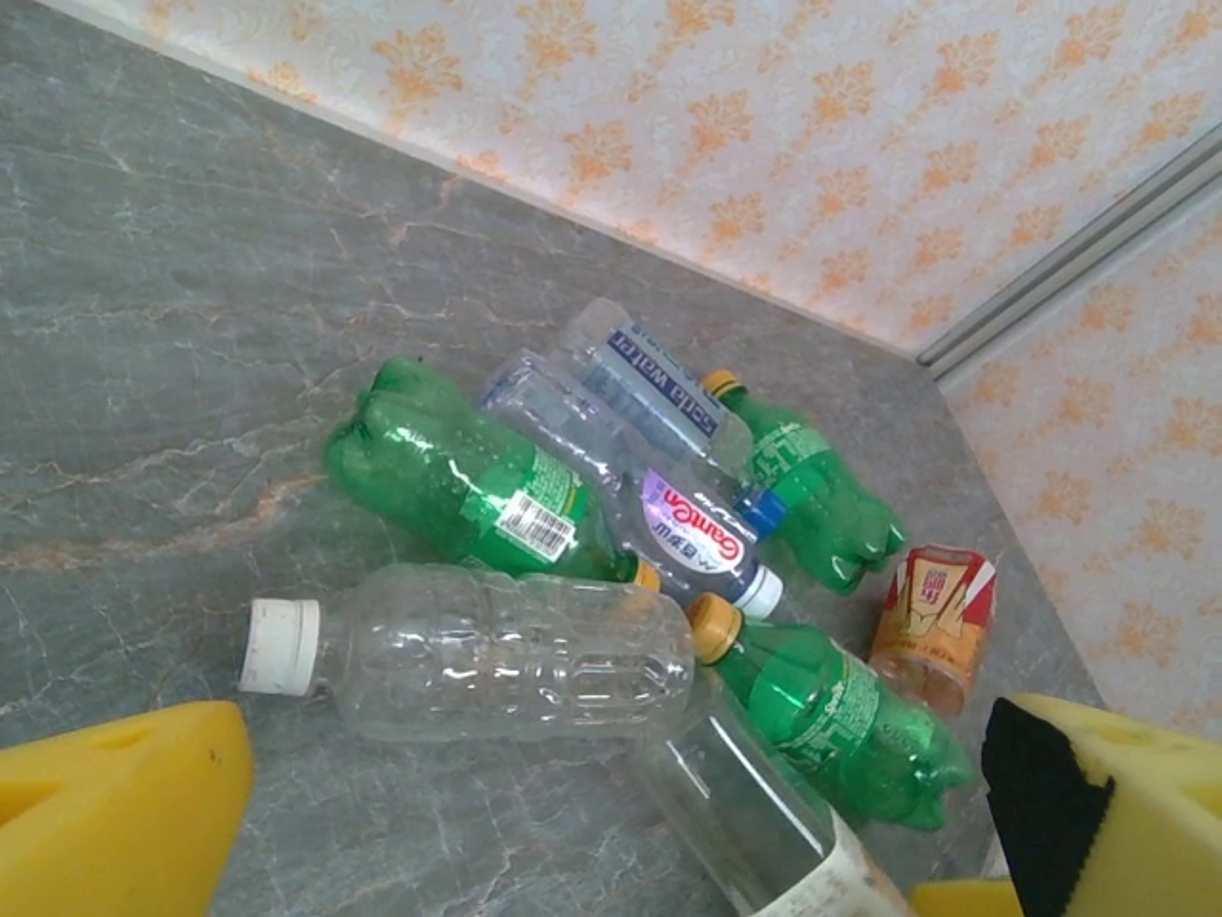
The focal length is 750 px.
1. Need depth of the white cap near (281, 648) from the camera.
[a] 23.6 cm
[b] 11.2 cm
[a]
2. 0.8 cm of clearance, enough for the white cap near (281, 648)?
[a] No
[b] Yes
[a]
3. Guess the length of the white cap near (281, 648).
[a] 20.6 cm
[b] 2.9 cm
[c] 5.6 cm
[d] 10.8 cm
[b]
